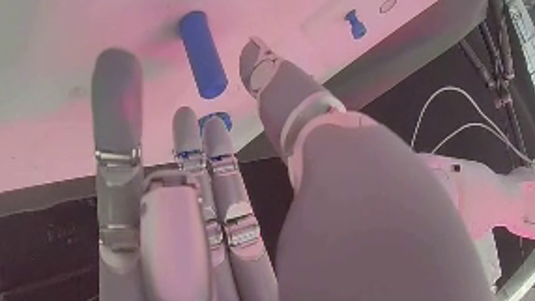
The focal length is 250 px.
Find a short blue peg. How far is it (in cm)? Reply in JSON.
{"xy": [202, 55], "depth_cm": 12.3}
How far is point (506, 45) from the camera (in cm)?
53.2
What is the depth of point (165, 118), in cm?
22.0
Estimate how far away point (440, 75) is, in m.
0.663
